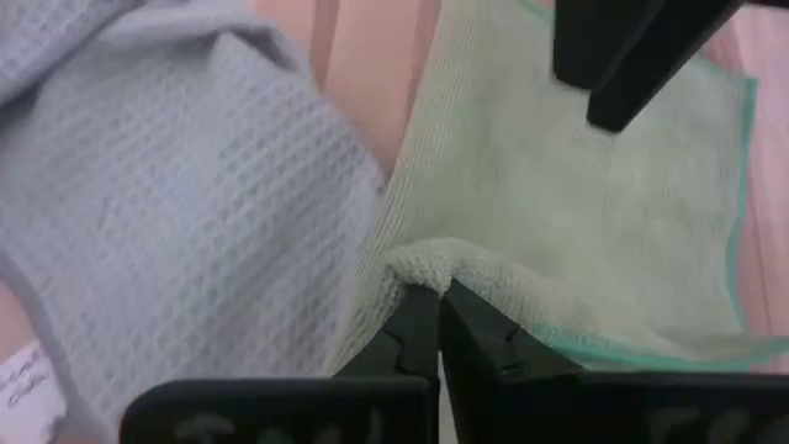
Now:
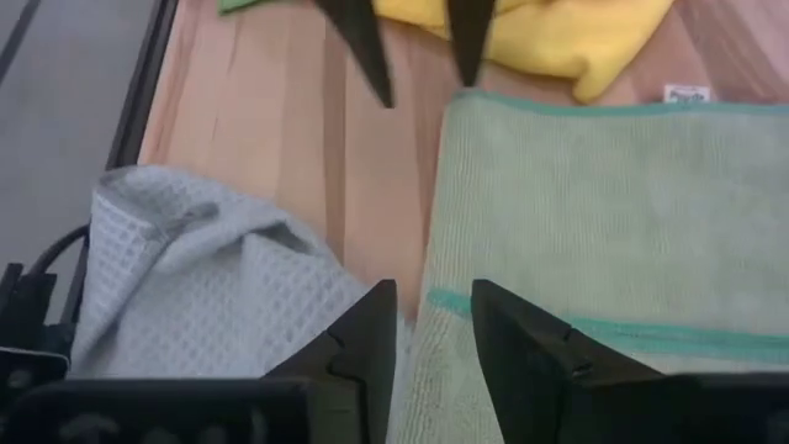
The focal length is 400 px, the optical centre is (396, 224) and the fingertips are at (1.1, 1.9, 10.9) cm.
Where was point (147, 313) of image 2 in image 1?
[81, 87]
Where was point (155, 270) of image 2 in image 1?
[100, 39]
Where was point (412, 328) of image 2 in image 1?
[384, 181]
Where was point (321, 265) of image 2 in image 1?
[305, 86]
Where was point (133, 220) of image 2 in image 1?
out of view
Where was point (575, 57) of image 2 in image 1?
out of view
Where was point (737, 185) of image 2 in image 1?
[681, 129]
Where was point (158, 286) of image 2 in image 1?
[100, 61]
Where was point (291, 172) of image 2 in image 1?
out of view
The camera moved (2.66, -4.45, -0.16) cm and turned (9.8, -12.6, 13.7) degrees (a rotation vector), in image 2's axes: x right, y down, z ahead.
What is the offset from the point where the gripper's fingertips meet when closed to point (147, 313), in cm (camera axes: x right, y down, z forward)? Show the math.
In image 1: (81, 87)
Lens distortion: small
Corrected for the turn = (81, 87) rotated by (-9.8, 12.6, -13.7) degrees = (198, 228)
Shift in y = 228 - 313 = -85 px
Pixels from centre = 228 - 224 = 4 px
Depth = (focal length · move down - pixels from centre · move ahead) / shift = (400 · (-4.45) - 4 · (-0.16)) / (-85) = (-1780 - (-0.64)) / (-85) = -1779.36 / (-85) = 20.9 cm
Right of the camera ≈ -13.2 cm
Down from the camera ≈ 4.7 cm
Offset = (right, down, depth) - fingertips = (-13.2, 4.7, 20.9) - (1.1, 1.9, 10.9) = (-14.3, 2.8, 10.0) cm
Would closing now pinch that exact spot? no
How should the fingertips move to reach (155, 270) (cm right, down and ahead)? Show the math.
In image 1: (100, 39)
Lens distortion: small
Corrected for the turn = (100, 39) rotated by (-9.8, 12.6, -13.7) degrees = (207, 186)
Shift in y = 186 - 270 = -84 px
Pixels from centre = 186 - 224 = -38 px
Depth = (focal length · move down - pixels from centre · move ahead) / shift = (400 · (-4.45) - (-38) · (-0.16)) / (-84) = (-1780 - 6.08) / (-84) = -1786.08 / (-84) = 21.3 cm
Right of the camera = (x - centre x) · depth / focal length = (155 - 396) · 21.3 / 400 = -12.8 cm
Down from the camera = (y - centre y) · depth / focal length = (270 - 224) · 21.3 / 400 = 2.4 cm
Offset = (right, down, depth) - fingertips = (-12.8, 2.4, 21.3) - (1.1, 1.9, 10.9) = (-13.9, 0.5, 10.4) cm
Would closing now pinch that exact spot? no
